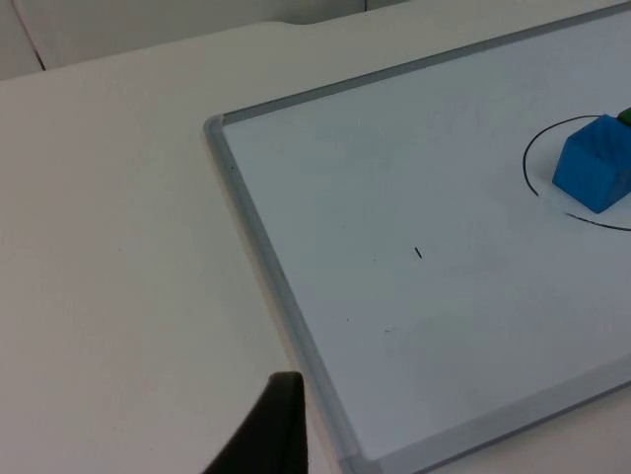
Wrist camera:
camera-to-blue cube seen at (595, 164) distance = 48.0 centimetres.
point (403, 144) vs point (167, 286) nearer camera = Point (167, 286).
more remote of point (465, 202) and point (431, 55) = Point (431, 55).
